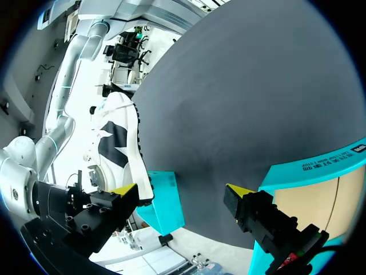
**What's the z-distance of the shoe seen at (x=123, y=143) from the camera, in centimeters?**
Approximately 21.1 cm

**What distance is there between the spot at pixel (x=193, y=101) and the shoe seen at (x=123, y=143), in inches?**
Approximately 12.4 in

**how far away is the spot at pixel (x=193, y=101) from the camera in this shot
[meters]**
Approximately 0.440 m

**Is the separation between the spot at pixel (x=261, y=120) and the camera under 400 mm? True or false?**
True

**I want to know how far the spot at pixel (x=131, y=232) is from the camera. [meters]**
Approximately 2.160 m

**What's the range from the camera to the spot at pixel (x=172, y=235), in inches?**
Approximately 82.6 in

